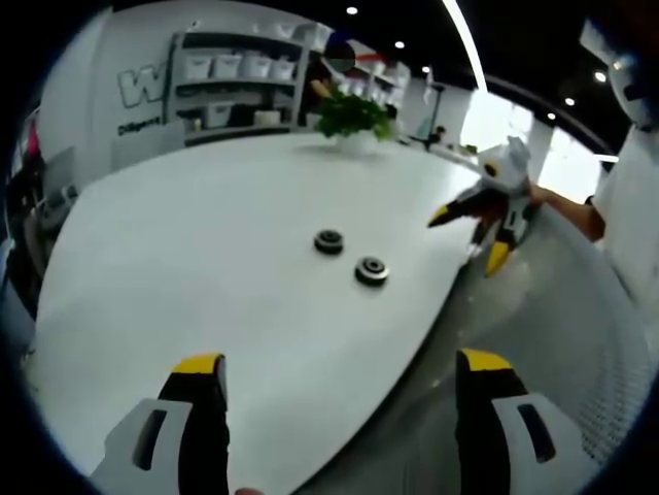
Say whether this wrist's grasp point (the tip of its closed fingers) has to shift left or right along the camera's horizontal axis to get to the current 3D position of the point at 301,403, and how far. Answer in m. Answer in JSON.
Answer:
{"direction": "left", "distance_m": 0.033}

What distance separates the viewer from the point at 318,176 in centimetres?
58.1

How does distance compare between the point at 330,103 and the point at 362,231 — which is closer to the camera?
the point at 362,231

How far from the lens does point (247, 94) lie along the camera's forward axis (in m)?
2.050

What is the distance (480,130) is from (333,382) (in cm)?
550.6

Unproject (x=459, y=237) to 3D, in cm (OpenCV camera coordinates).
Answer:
(27.5, -3.6, 43.6)

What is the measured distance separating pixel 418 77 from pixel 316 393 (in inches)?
230.77

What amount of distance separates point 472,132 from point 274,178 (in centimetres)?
521.1

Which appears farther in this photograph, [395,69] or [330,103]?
[395,69]

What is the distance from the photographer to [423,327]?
0.769 feet

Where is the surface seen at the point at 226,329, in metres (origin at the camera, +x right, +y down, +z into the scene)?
(-0.111, 0.076, 0.192)

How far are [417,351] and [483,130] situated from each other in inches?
213.42

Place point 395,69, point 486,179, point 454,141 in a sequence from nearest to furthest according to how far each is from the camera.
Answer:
point 486,179, point 395,69, point 454,141

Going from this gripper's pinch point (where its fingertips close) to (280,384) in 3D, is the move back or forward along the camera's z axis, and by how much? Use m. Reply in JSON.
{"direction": "forward", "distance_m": 0.046}

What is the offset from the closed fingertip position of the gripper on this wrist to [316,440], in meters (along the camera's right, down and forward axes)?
(-0.019, 0.089, 0.010)

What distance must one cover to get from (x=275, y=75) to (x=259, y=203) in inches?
89.18

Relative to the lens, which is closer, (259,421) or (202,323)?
(259,421)

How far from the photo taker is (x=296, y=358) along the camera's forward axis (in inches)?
7.29

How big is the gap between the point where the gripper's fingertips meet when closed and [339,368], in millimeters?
83

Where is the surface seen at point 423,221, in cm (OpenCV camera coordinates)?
(19.6, -7.3, 46.6)

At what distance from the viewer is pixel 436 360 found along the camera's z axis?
202mm

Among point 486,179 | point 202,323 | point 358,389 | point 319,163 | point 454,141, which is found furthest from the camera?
point 454,141

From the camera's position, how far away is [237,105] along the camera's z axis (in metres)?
1.809

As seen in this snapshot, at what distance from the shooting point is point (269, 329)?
0.204 metres

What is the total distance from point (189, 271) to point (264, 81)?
2.366 meters

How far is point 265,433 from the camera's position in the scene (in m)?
0.123

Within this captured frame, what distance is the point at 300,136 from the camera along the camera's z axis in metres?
1.171
